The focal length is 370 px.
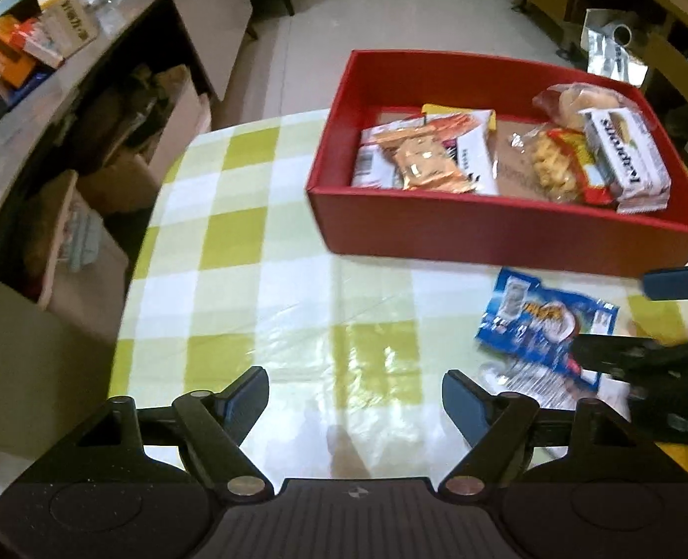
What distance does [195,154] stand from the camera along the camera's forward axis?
0.365 metres

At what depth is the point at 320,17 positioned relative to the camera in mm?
1072

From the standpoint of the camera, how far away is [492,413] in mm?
99

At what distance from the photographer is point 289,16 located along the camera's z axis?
112.2cm

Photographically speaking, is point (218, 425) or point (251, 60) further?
point (251, 60)

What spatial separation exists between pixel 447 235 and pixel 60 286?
361mm

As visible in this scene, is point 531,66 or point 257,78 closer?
point 531,66

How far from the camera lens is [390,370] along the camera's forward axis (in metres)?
0.229

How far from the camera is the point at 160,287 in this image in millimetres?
287

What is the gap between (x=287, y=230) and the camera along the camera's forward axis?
292mm

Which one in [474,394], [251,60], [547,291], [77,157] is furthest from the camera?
[251,60]

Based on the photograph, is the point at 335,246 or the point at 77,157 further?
the point at 77,157

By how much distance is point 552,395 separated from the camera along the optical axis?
18.9cm

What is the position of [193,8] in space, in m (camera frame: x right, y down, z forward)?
(-0.299, -0.532, 0.537)

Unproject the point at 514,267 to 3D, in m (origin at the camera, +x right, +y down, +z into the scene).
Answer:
(0.123, -0.010, 0.248)

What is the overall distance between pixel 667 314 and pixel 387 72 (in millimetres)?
325

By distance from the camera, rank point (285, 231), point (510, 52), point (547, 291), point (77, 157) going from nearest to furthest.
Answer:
point (547, 291) < point (285, 231) < point (77, 157) < point (510, 52)

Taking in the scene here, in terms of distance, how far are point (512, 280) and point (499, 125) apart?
0.174 metres

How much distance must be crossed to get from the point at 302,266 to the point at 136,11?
496 millimetres

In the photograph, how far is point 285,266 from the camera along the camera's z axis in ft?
0.908

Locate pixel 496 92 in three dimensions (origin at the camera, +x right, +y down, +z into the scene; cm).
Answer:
(14.4, -18.2, 30.3)

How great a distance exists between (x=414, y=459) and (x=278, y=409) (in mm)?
92

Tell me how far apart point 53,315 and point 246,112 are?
736 millimetres
